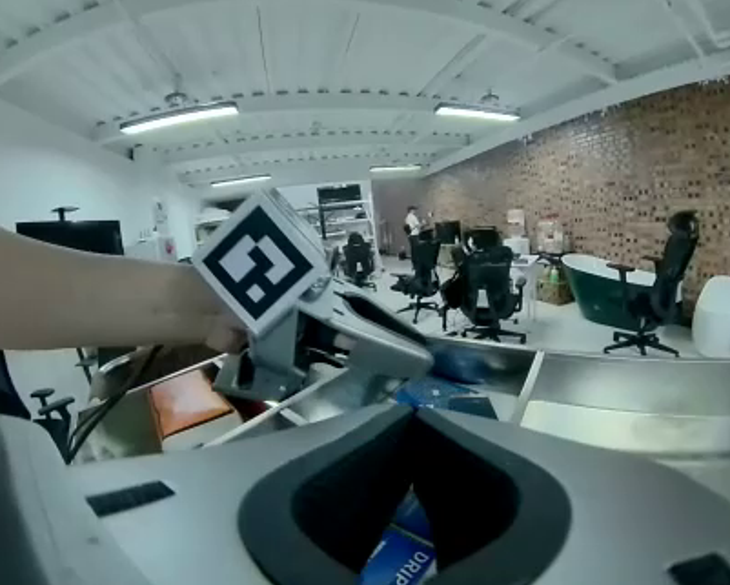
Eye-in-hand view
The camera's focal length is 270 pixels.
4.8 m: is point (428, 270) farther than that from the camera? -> no
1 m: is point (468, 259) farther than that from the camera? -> yes
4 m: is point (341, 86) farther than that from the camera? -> no
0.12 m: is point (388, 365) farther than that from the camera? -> yes
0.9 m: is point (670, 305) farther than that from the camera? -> yes
